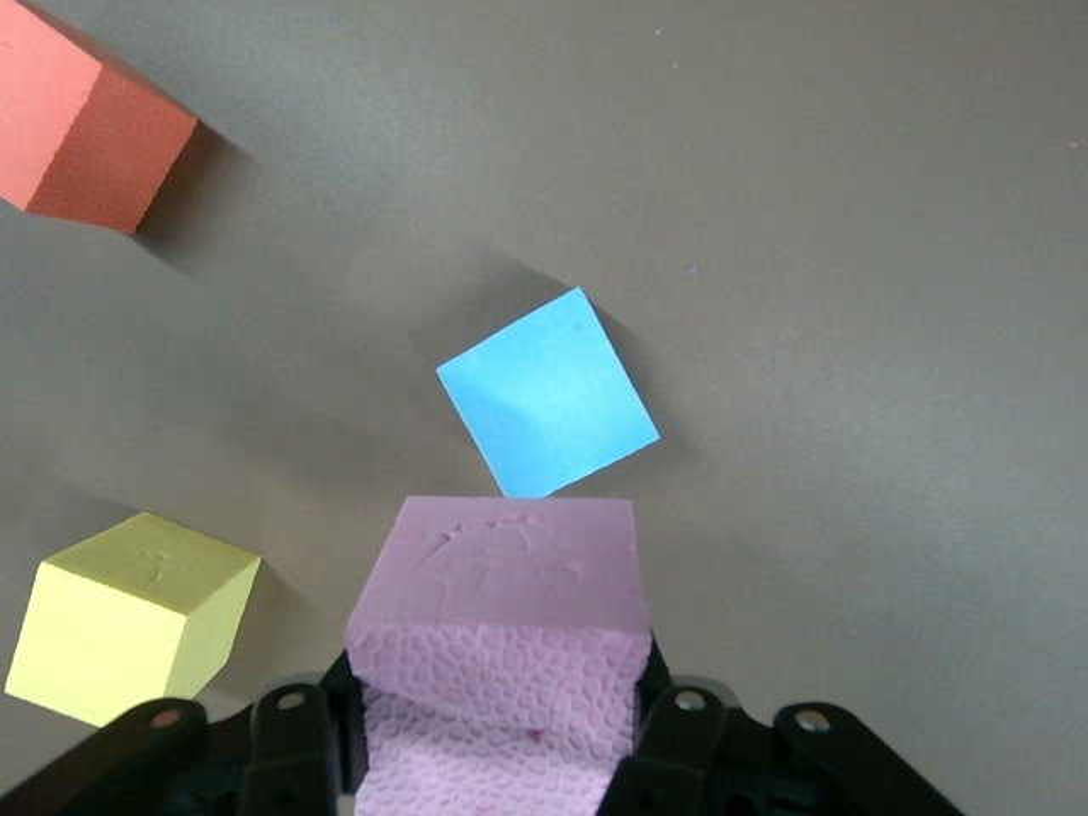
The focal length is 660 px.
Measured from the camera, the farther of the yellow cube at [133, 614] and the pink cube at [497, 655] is the yellow cube.
